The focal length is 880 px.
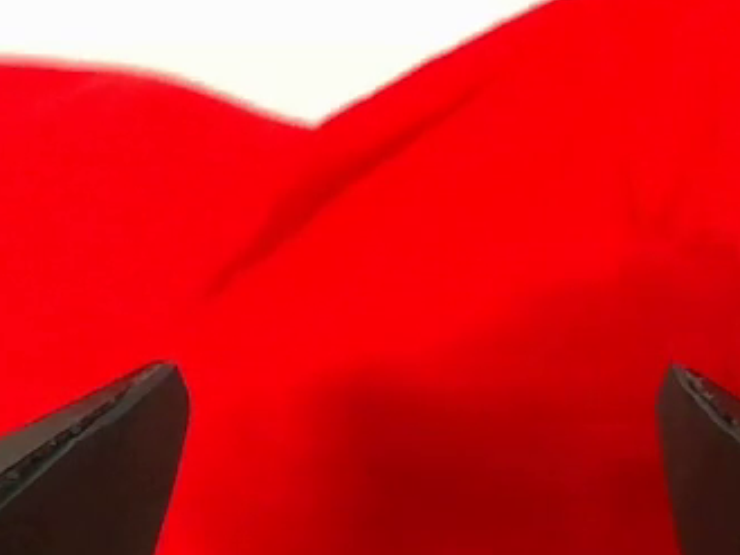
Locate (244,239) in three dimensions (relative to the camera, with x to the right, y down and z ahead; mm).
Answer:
(-30, -9, 221)

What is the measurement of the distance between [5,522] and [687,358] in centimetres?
14.9

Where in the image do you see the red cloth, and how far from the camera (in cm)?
[502, 414], 20.2 cm

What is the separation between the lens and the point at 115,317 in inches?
9.04

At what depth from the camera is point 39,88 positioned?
0.763ft

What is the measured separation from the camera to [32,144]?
0.766 feet

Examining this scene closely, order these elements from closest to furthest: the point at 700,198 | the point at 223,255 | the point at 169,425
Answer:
the point at 169,425
the point at 700,198
the point at 223,255

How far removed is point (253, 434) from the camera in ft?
0.715

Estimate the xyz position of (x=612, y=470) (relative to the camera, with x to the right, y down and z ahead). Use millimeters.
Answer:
(56, 45, 199)

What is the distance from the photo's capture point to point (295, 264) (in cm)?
21.7

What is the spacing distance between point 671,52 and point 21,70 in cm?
16.1

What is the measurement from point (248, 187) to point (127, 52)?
1.85 inches

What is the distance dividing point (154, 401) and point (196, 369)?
0.277 ft

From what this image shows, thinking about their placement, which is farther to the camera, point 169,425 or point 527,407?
point 527,407

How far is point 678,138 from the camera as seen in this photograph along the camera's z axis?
0.640ft

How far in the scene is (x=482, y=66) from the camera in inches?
8.10

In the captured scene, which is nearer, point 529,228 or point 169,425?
point 169,425

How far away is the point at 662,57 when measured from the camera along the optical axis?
0.196 m
